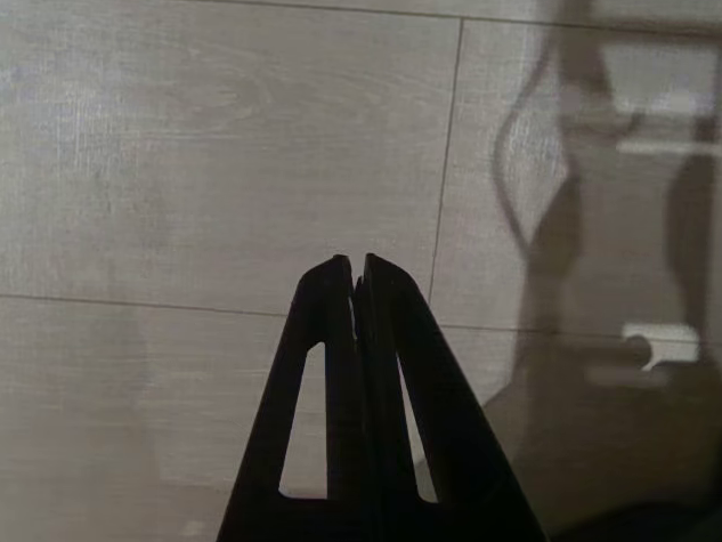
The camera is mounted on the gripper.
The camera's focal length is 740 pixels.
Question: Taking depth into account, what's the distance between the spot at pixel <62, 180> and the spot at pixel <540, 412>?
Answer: Somewhere around 36.1 centimeters.

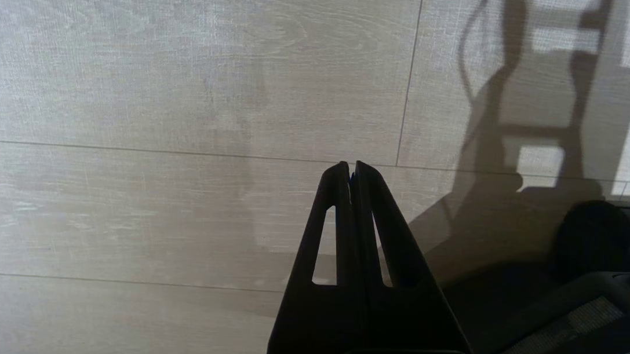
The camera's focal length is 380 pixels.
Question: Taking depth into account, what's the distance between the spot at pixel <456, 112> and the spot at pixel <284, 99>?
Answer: Somewhere around 19.4 centimeters.

